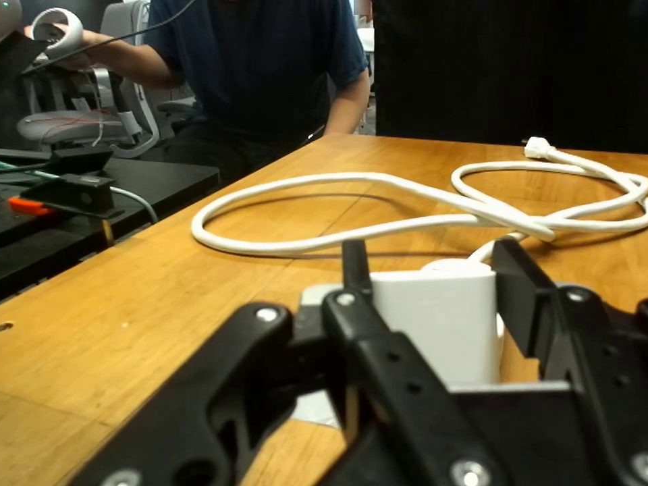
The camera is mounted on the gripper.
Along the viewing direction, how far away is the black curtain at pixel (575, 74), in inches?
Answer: About 29.2 inches.
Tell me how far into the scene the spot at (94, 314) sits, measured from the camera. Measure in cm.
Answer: I'd estimate 31.2 centimeters.
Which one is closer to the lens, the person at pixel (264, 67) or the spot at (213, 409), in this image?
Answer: The nearer one is the spot at (213, 409).
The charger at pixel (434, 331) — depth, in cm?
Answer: About 16.1 centimeters.
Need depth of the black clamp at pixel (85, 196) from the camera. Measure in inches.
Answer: 15.7 inches from the camera.
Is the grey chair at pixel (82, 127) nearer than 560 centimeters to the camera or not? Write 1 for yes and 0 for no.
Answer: 1
